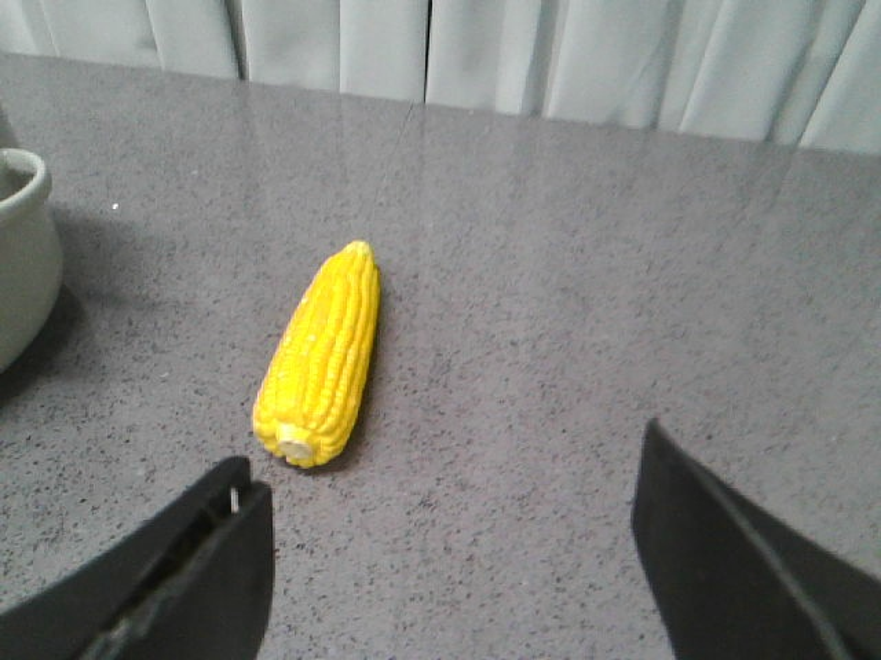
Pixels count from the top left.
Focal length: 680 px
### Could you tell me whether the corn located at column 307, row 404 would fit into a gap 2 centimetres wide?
no

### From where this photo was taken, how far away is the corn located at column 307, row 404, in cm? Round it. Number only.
33

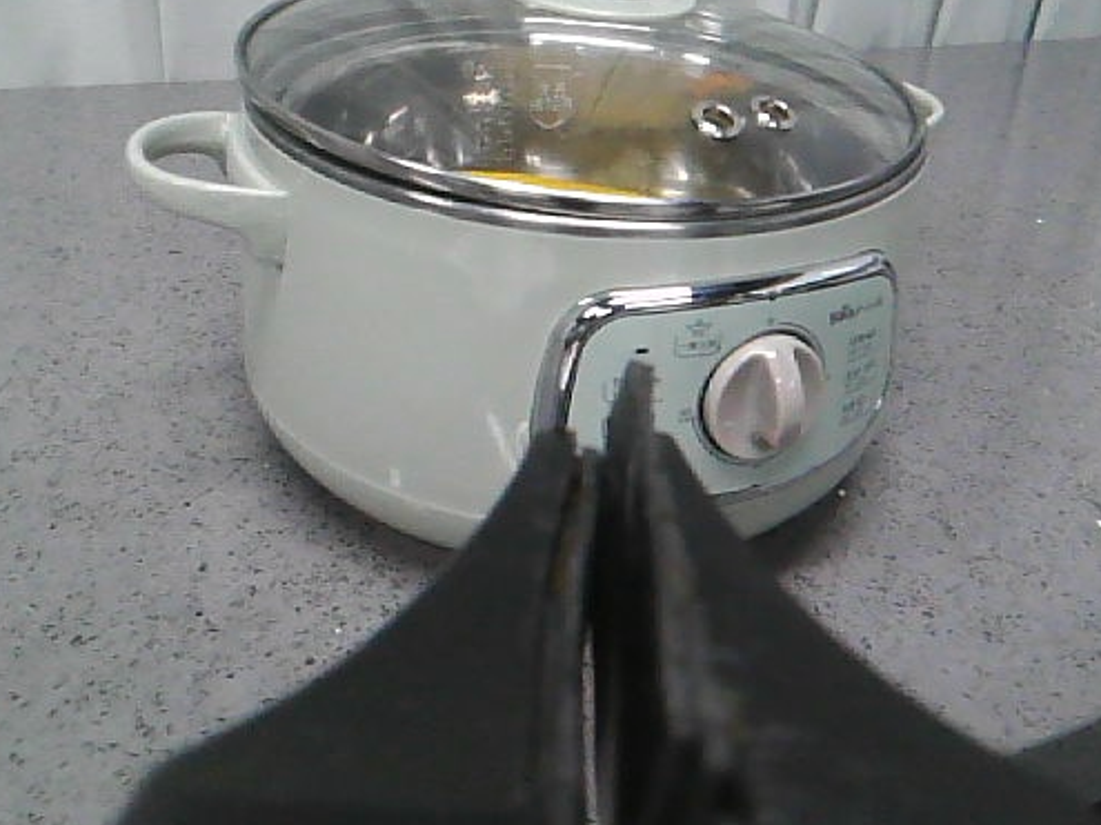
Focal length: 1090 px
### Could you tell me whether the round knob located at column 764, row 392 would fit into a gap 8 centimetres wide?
yes

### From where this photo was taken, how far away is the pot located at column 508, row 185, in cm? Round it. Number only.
29

